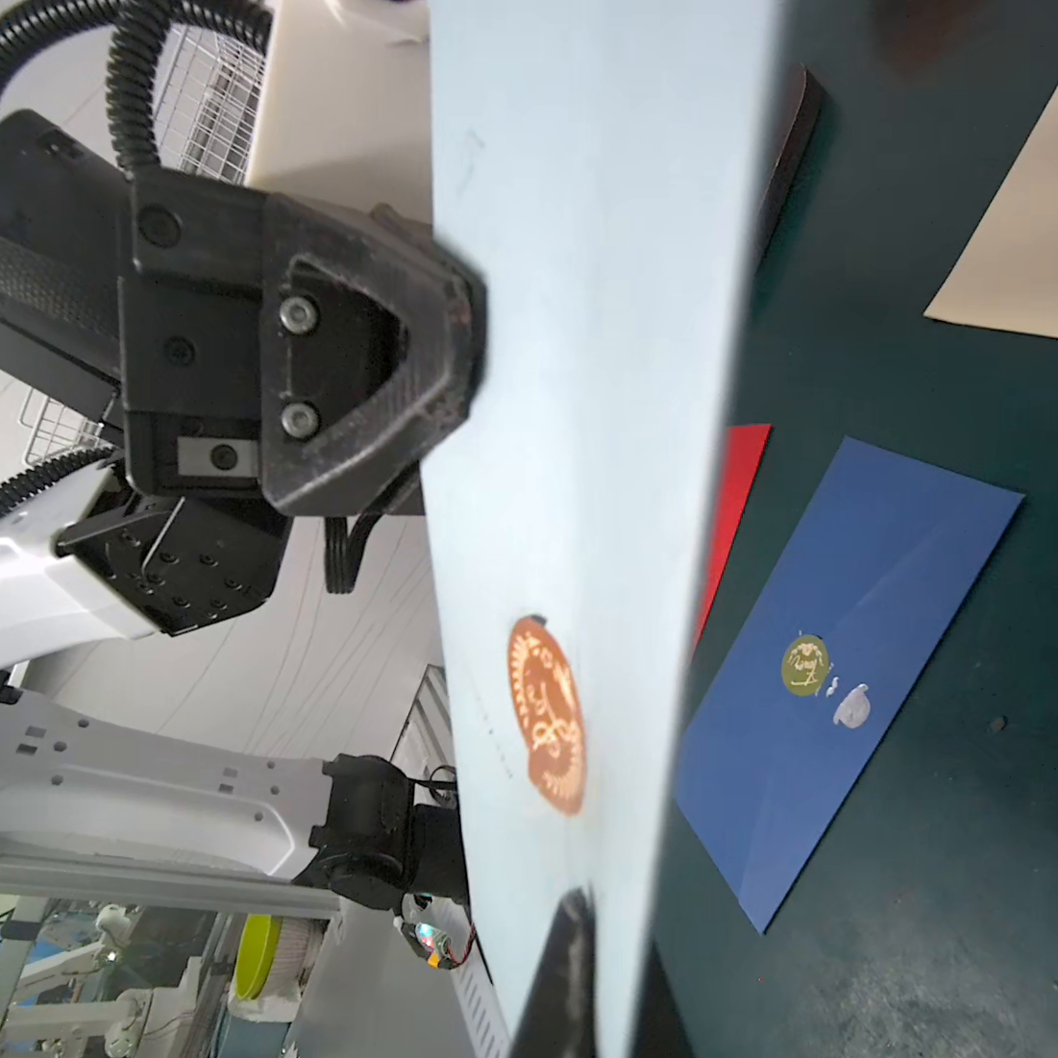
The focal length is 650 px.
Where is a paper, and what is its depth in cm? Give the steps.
Pixel: (898, 530)
Endpoints: (715, 861), (934, 467)
Span in the image = sqrt((934 - 715)^2 + (861 - 467)^2) = 451 px
Physical span ≈ 21.3 cm
Distance = focal length * physical span / span in the image = 650 * 21.3 / 451 = 30.7 cm
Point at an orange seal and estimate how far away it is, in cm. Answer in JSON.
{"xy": [546, 699], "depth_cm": 10.4}
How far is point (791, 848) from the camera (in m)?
0.303
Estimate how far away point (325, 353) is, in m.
0.143
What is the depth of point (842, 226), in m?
0.422
